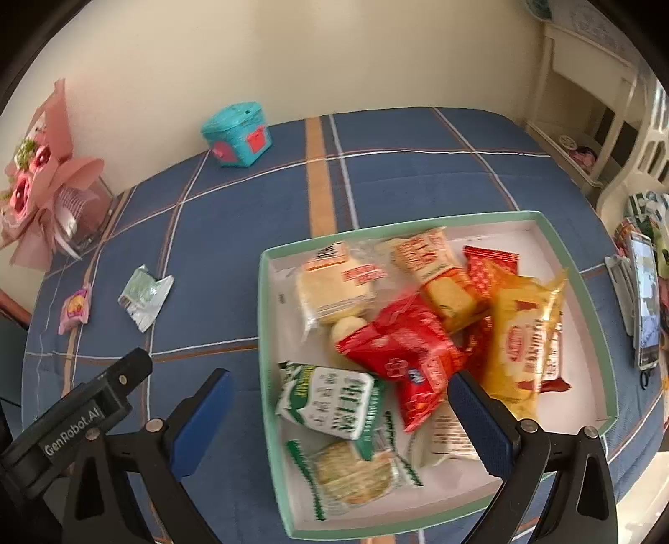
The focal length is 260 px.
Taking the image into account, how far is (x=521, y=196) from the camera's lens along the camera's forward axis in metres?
0.25

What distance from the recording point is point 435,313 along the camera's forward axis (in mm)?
167

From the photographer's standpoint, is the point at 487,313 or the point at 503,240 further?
the point at 503,240

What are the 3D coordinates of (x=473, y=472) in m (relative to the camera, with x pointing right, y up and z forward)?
(0.103, -0.135, 0.141)

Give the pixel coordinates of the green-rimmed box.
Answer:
(581, 291)

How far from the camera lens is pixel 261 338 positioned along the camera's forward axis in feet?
0.59

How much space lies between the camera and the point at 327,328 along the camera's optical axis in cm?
17.7

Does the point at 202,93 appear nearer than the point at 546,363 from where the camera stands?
No

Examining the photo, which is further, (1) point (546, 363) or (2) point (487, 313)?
(2) point (487, 313)

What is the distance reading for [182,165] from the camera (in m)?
0.39

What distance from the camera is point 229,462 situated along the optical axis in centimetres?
16.6

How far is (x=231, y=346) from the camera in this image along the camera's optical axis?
8.39 inches

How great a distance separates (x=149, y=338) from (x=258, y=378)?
0.485 ft

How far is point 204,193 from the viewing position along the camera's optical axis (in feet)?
1.04

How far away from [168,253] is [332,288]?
24.7 centimetres

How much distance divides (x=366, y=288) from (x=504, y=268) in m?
0.14

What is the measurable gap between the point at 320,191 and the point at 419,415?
25.0 cm

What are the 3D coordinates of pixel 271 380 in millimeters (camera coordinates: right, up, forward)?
(-49, -62, 176)
